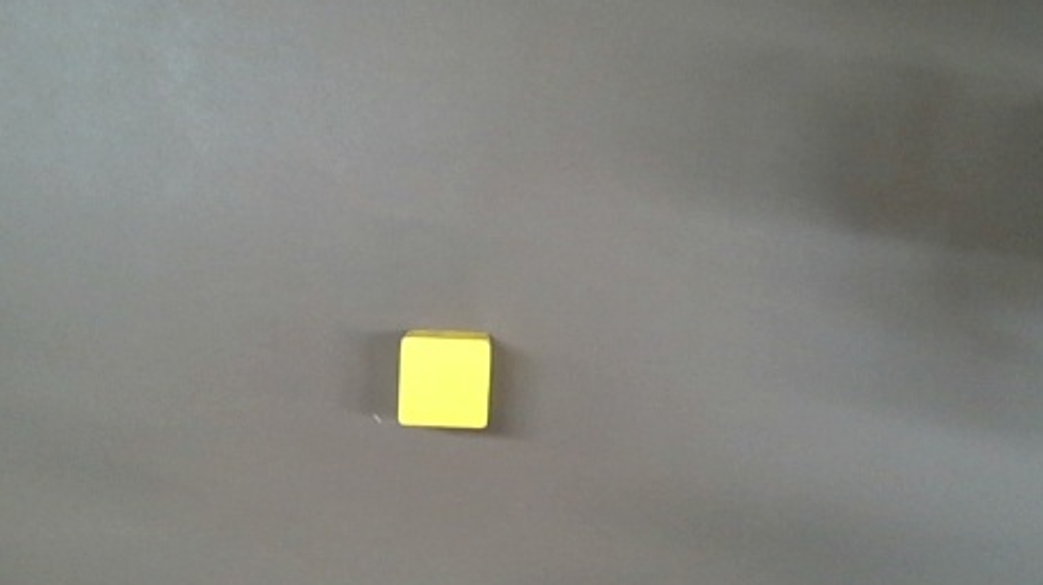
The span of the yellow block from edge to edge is 5.0 centimeters.
